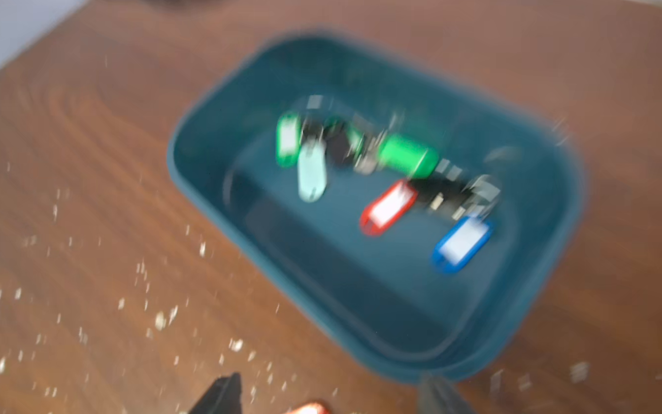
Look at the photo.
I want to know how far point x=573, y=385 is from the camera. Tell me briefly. Depth: 19.7 centimetres.
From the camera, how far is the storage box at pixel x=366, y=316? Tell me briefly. It's 22.8 centimetres away.
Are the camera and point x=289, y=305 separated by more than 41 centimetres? No.
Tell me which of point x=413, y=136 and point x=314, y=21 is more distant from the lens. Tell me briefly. Point x=314, y=21.
